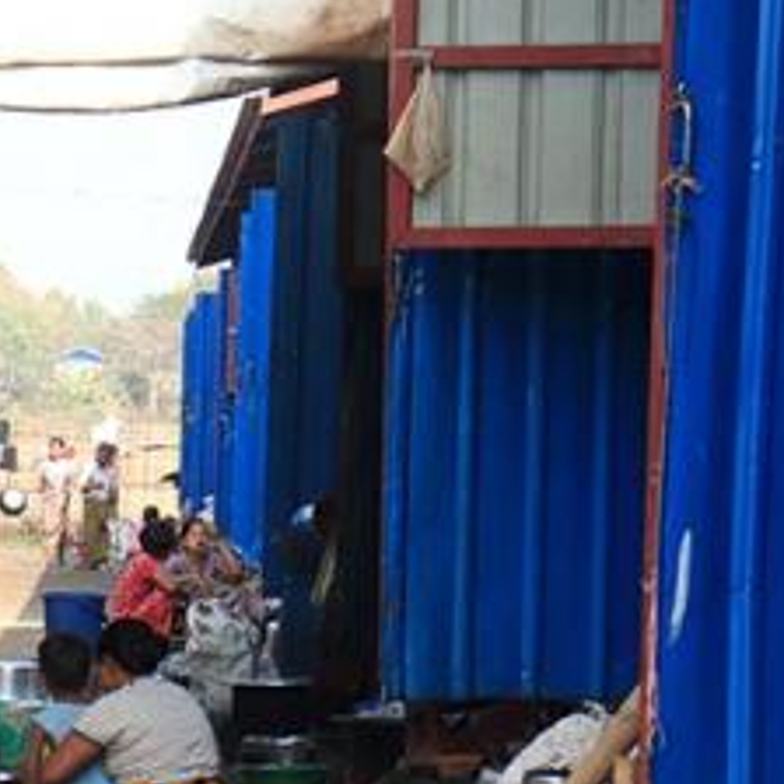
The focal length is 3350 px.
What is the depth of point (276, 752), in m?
12.961
